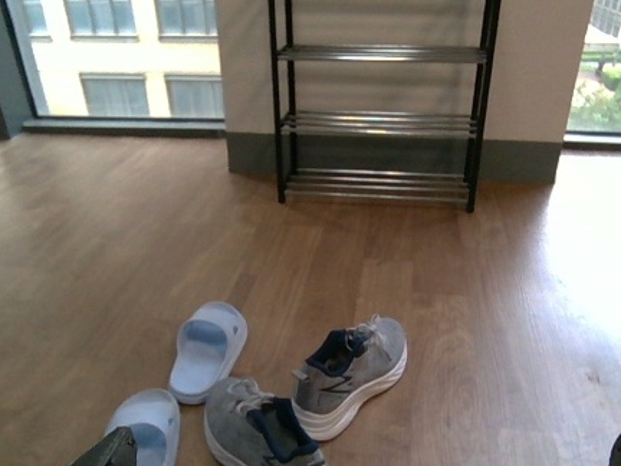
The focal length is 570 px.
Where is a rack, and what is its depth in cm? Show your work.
Pixel: (295, 121)
Opposite edges: (273, 89), (488, 89)
Size in the image = 488 − 273 = 215 px
Physical size ≈ 56.0 cm
Depth = focal length × physical size ÷ size in the image = 570 × 56.0 ÷ 215 = 148.5 cm
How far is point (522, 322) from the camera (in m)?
1.053
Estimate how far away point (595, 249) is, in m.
1.319
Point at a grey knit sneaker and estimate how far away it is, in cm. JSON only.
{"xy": [255, 435], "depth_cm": 70.5}
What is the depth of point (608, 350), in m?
0.985
